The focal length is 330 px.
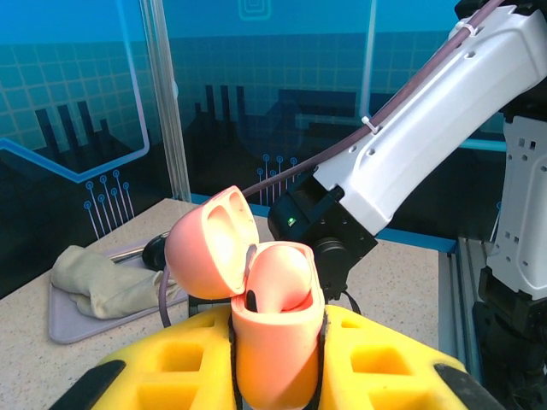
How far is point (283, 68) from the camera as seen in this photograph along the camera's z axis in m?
0.720

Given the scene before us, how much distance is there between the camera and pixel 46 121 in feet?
2.010

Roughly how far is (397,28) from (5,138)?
2.342 feet

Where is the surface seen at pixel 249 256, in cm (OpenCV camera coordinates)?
(-0.6, 1.3, 8.3)

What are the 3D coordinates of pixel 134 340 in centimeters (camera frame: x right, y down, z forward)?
(-20.7, 20.3, 49.3)

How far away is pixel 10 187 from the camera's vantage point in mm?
575

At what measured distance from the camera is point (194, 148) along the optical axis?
2.990 feet

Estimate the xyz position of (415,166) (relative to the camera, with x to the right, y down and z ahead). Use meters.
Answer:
(0.106, -0.029, 0.247)

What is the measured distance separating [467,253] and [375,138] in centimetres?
54.6

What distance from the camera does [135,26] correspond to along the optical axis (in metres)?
0.755

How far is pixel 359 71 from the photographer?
66.1 cm

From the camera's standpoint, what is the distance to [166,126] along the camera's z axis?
34.58 inches

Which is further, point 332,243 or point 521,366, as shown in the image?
point 521,366

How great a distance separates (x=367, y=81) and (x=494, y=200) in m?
0.347

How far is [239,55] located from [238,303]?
76.6 centimetres

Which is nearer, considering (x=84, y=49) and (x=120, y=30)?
(x=84, y=49)

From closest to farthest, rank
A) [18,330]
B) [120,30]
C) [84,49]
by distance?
[18,330], [84,49], [120,30]

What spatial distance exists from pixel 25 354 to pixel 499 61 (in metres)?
0.649

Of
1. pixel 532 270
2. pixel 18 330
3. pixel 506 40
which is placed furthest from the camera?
pixel 18 330

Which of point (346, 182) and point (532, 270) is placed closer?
point (346, 182)

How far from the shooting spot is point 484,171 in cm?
64.4

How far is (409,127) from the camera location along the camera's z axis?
0.770 ft

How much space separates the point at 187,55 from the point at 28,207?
1.576 feet
